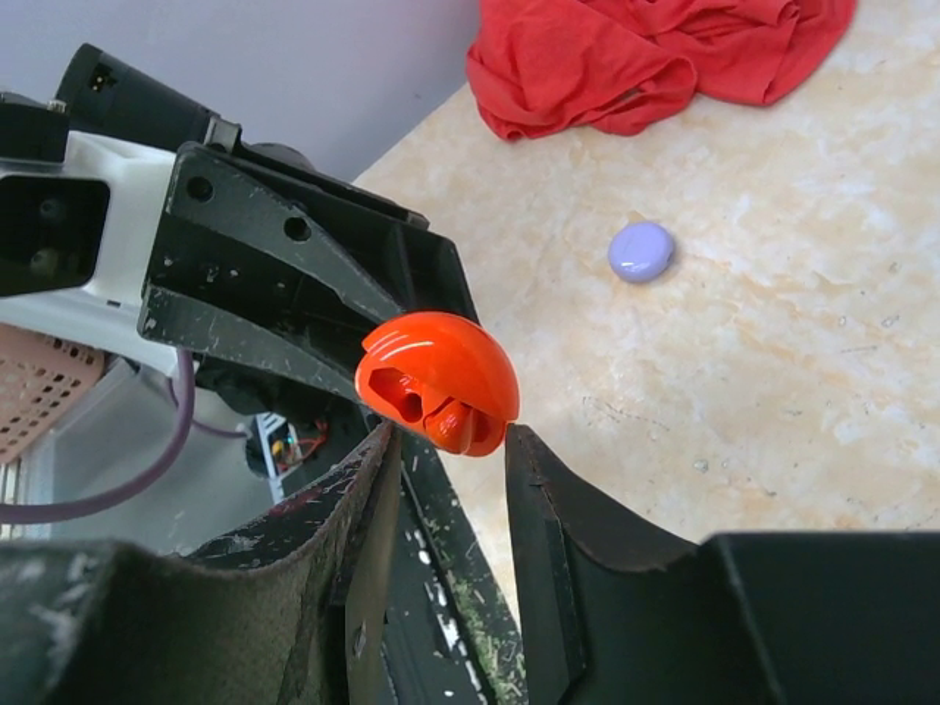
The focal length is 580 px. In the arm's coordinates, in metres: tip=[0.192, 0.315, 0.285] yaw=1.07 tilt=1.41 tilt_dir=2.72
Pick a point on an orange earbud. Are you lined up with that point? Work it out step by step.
Orange earbud: pixel (432, 373)
Where the gripper would land, going straight down: (660, 580)
Gap right in the picture ≈ -0.002 m
Gap up in the picture ≈ 0.015 m
Picture right, in the arm's axes = (cos(yaw), sin(yaw)) = (cos(1.07), sin(1.07)) = (0.480, 0.877)
Picture up, in the arm's axes = (-sin(yaw), cos(yaw)) = (-0.877, 0.480)
Move = gap right * picture right + gap up * picture up = -0.002 * (0.480, 0.877) + 0.015 * (-0.877, 0.480) = (-0.014, 0.005) m
Goal = tip + move = (0.192, 0.315) + (-0.014, 0.005) = (0.178, 0.320) m
Distance to move = sqrt((-0.014)^2 + 0.005^2) = 0.015 m
Lined up (within 0.02 m)? 0.015 < 0.02, so yes
